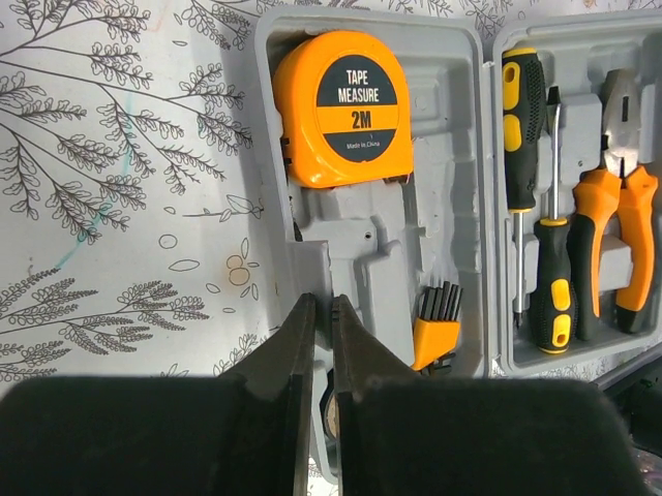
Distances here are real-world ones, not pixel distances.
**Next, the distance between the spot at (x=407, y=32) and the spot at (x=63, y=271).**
around 16.7 centimeters

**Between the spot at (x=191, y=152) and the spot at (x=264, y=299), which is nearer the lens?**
the spot at (x=191, y=152)

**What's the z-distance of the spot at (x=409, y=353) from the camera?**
around 20.6 centimeters

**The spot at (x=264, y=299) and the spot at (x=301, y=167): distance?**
around 6.1 centimeters

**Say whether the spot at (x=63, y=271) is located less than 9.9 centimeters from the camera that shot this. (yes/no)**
no

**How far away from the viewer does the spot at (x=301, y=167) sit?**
around 15.0 centimeters

